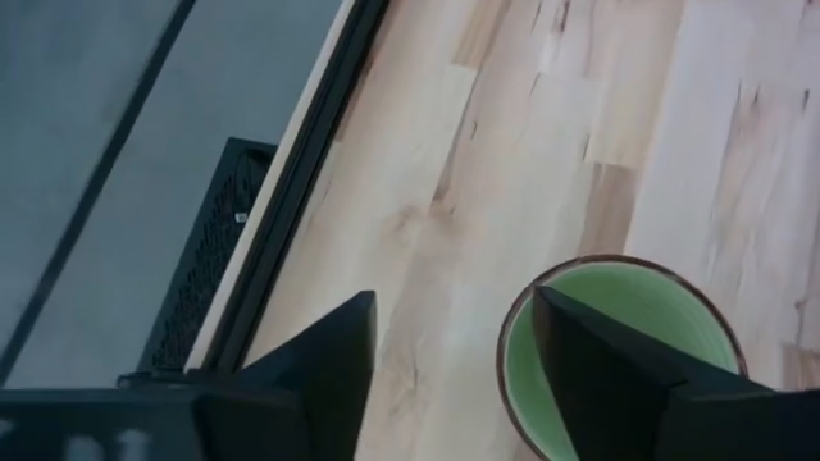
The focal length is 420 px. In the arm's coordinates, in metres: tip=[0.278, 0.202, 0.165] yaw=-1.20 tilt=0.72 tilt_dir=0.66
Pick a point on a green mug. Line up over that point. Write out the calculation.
Green mug: pixel (628, 287)
Where the gripper would land: (495, 349)
Error right in the image ≈ 0.060 m
Error up in the image ≈ 0.015 m
Image right, in the arm's axes = (cos(yaw), sin(yaw)) = (cos(-1.20), sin(-1.20)) = (0.362, -0.932)
Image up, in the arm's axes = (-sin(yaw), cos(yaw)) = (0.932, 0.362)
Move = error right * image right + error up * image up = 0.060 * (0.362, -0.932) + 0.015 * (0.932, 0.362) = (0.036, -0.050) m
New position = tip + move = (0.278, 0.202) + (0.036, -0.050) = (0.314, 0.152) m
Distance to move = sqrt(0.036^2 + (-0.050)^2) = 0.062 m
Lined up already (within 0.02 m)? 0.062 >= 0.02, so no
